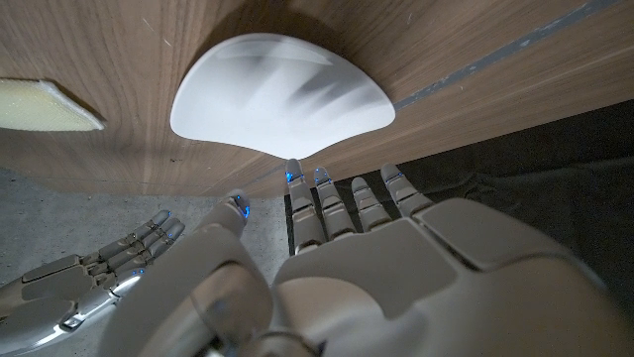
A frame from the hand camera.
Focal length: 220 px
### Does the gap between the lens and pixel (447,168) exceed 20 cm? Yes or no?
Yes

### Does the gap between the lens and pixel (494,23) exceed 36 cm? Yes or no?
No

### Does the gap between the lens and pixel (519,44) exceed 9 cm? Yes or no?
Yes

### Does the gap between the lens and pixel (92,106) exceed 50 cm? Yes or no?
No

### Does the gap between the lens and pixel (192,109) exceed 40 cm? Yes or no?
No

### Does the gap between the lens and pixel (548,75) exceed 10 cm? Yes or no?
Yes

